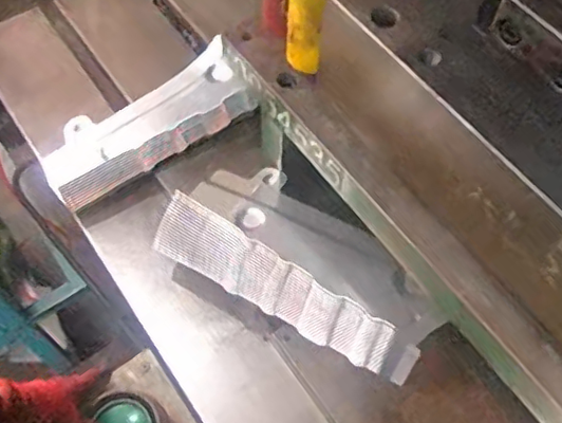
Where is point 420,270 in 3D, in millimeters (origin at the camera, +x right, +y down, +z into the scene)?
(123, 51, 520)

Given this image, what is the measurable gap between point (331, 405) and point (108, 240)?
321mm

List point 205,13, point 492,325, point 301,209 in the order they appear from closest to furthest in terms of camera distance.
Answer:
point 492,325 → point 301,209 → point 205,13

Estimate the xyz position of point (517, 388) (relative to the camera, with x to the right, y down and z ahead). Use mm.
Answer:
(191, 143, 479)

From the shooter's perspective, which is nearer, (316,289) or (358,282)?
(316,289)

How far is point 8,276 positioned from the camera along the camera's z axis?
161.4 centimetres

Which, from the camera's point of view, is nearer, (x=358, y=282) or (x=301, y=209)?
(x=358, y=282)

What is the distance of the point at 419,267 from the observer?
520 millimetres

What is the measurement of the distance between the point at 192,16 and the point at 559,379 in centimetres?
81.5

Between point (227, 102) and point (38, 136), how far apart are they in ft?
0.98

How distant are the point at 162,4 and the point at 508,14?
667 millimetres

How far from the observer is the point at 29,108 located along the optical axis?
2.697ft

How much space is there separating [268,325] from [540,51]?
0.40 m

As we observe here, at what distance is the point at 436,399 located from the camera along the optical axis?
596 mm

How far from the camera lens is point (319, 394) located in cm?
61.3

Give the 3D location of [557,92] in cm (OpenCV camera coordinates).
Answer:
(17.6, -7.6, 37.8)

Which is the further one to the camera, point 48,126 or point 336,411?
point 48,126

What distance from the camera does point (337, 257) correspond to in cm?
61.4

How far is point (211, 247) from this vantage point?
1.957 ft

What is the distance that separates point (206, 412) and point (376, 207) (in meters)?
0.29

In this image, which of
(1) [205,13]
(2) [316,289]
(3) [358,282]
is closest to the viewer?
(2) [316,289]

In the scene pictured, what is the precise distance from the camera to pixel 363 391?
61.1 cm

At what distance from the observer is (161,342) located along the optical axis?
2.161 feet
